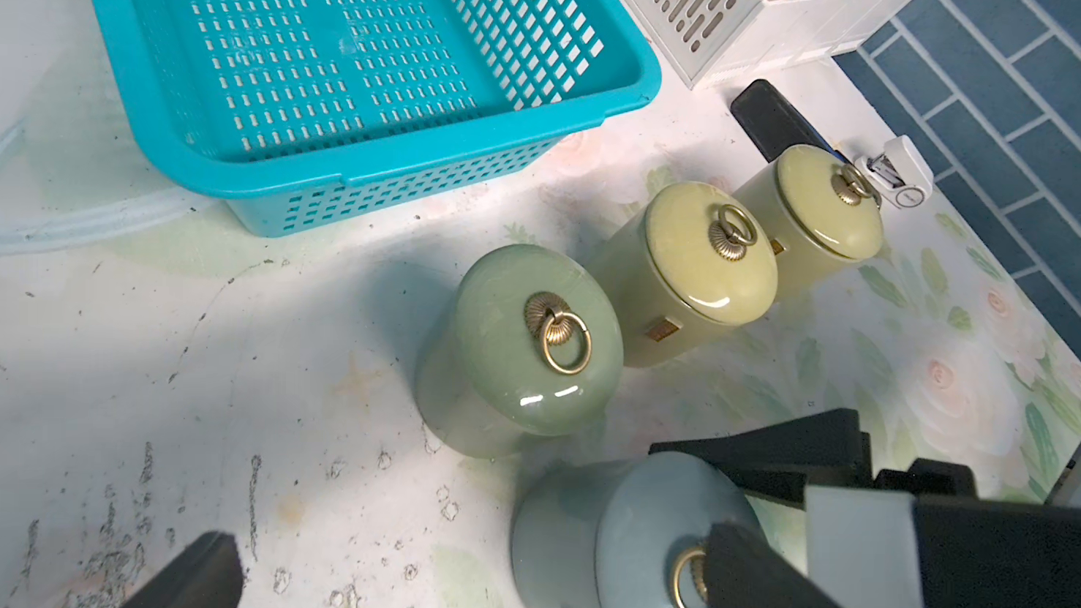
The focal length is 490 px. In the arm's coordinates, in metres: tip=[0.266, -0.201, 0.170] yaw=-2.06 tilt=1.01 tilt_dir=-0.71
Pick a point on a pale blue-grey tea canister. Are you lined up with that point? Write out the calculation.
Pale blue-grey tea canister: at (611, 525)
Going straight down, the gripper lands at: (359, 541)
Gap right in the picture ≈ 0.080 m
Gap up in the picture ≈ 0.004 m
Picture right, in the arm's axes = (cos(yaw), sin(yaw)) = (cos(-2.06), sin(-2.06)) = (-0.470, -0.883)
Picture up, in the arm's axes = (-sin(yaw), cos(yaw)) = (0.883, -0.470)
Move = gap right * picture right + gap up * picture up = 0.080 * (-0.470, -0.883) + 0.004 * (0.883, -0.470) = (-0.034, -0.073) m
Target = tip + move = (0.266, -0.201) + (-0.034, -0.073) = (0.232, -0.274) m
Length of the move = sqrt((-0.034)^2 + (-0.073)^2) = 0.081 m
Lined up (within 0.02 m)? 0.081 >= 0.02, so no
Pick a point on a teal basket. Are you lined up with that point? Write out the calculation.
Teal basket: at (328, 92)
Going straight down, the gripper lands at: (359, 541)
Gap right in the picture ≈ -0.047 m
Gap up in the picture ≈ 0.252 m
Picture right, in the arm's axes = (cos(yaw), sin(yaw)) = (cos(-2.06), sin(-2.06)) = (-0.470, -0.883)
Picture up, in the arm's axes = (-sin(yaw), cos(yaw)) = (0.883, -0.470)
Move = gap right * picture right + gap up * picture up = -0.047 * (-0.470, -0.883) + 0.252 * (0.883, -0.470) = (0.245, -0.077) m
Target = tip + move = (0.266, -0.201) + (0.245, -0.077) = (0.511, -0.278) m
Length of the move = sqrt(0.245^2 + (-0.077)^2) = 0.257 m
Lined up (within 0.02 m)? 0.257 >= 0.02, so no
